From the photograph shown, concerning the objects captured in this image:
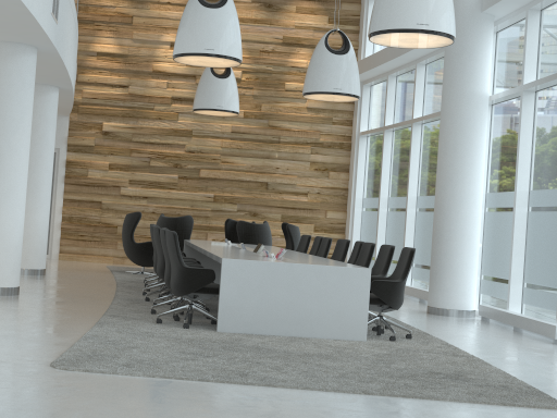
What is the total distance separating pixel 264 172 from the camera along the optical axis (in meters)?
21.0

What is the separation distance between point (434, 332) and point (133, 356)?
488 cm

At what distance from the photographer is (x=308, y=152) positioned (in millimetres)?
21017

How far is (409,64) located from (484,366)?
10473 millimetres

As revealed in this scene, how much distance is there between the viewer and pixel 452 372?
7.98 m

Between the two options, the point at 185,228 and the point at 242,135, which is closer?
the point at 185,228

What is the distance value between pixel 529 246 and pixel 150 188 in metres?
9.79

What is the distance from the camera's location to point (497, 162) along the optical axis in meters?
14.3

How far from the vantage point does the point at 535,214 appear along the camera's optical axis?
42.2 feet

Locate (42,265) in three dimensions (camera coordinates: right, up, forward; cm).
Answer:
(-384, -92, 1548)

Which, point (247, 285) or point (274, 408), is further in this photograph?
point (247, 285)

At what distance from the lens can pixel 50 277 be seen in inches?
602

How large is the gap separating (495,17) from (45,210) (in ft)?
24.7

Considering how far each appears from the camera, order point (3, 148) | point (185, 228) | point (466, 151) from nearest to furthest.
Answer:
point (3, 148) → point (466, 151) → point (185, 228)

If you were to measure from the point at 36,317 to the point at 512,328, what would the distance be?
628 cm

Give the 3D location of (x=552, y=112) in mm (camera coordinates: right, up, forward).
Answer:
(3453, 1224, 12563)

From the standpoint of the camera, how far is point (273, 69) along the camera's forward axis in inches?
826

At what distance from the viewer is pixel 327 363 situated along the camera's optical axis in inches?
313

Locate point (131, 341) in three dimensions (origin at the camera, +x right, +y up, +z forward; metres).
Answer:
(-1.28, -1.15, 8.29)

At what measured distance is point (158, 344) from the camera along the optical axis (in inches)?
324

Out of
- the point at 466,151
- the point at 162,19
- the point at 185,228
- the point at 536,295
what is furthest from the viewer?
the point at 162,19

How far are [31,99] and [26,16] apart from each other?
199 cm

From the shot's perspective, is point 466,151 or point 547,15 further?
point 466,151
